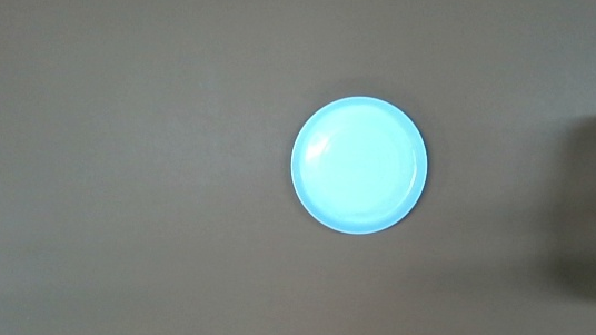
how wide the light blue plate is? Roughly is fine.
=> Best guess: 18 cm.
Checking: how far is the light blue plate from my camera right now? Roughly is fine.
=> It's about 60 cm away.
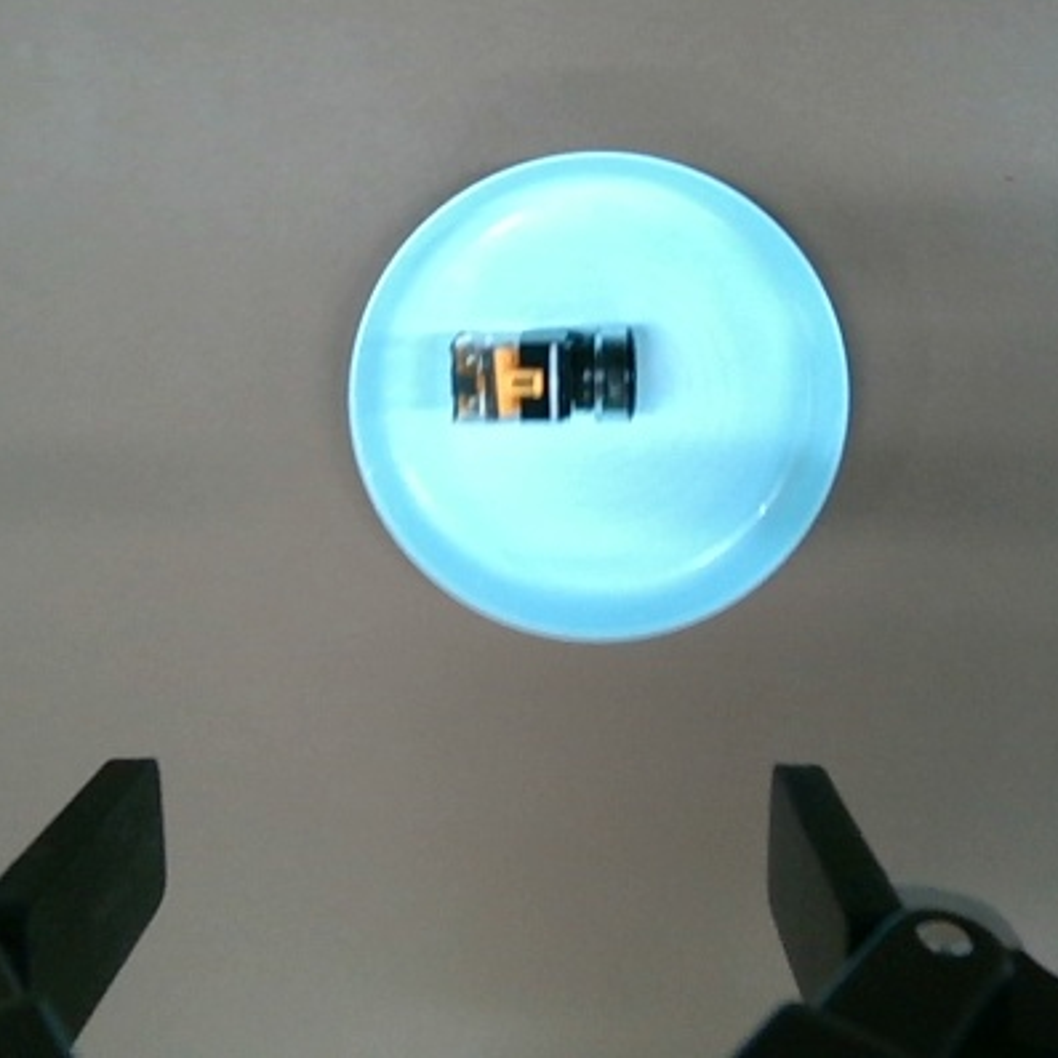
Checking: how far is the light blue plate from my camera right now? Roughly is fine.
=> It's about 41 cm away.
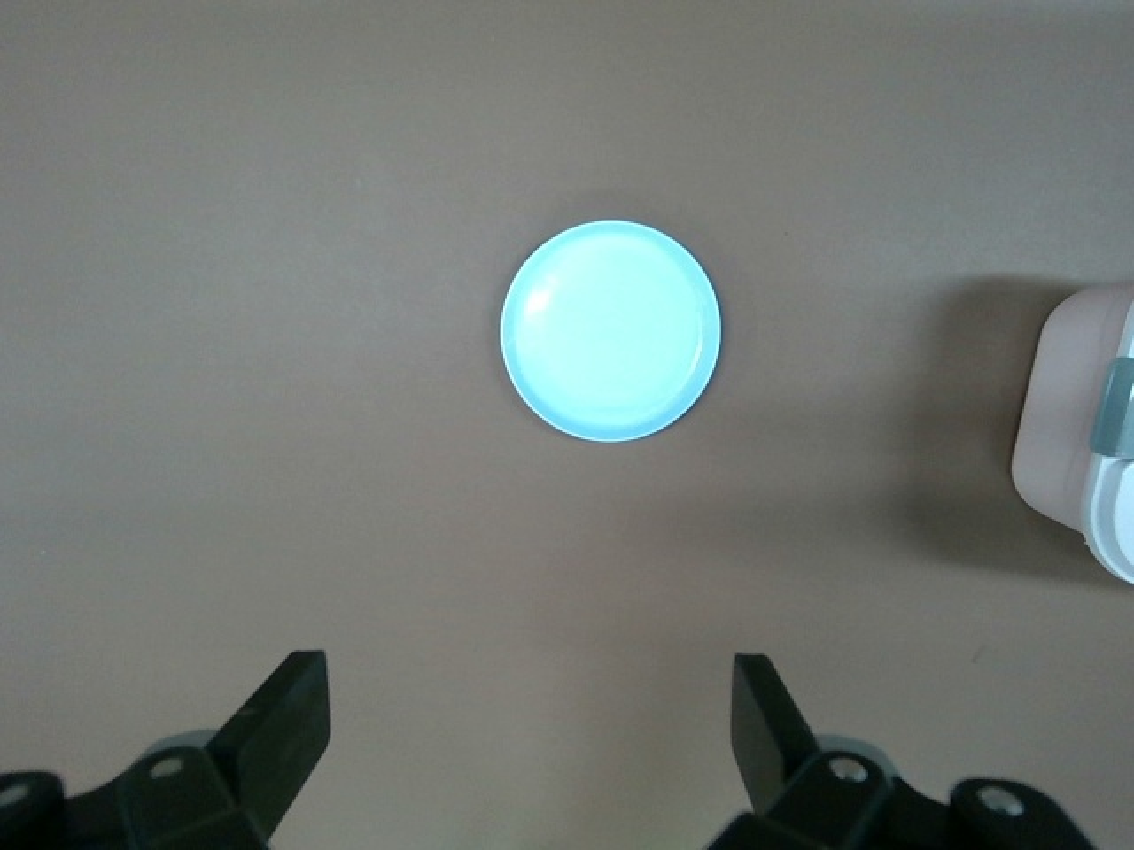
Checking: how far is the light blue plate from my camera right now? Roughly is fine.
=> It's about 59 cm away.
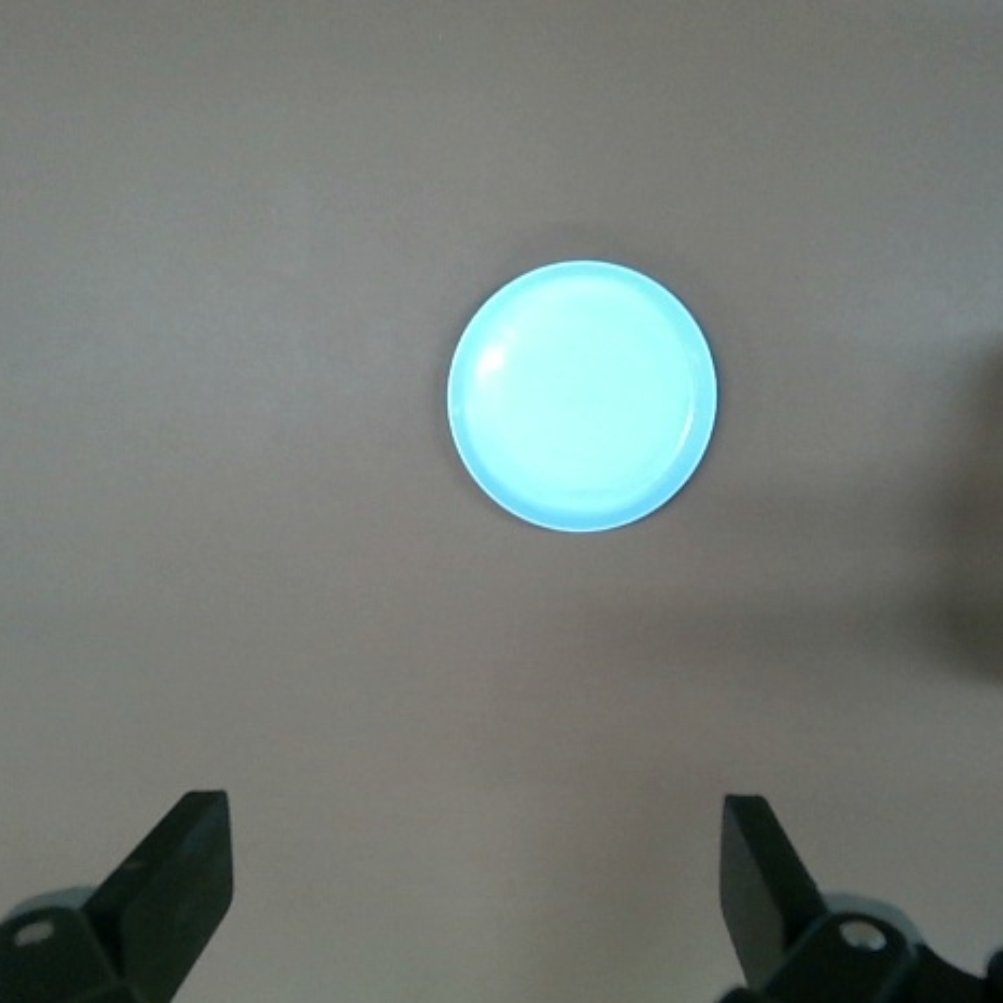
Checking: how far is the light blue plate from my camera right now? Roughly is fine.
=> It's about 58 cm away.
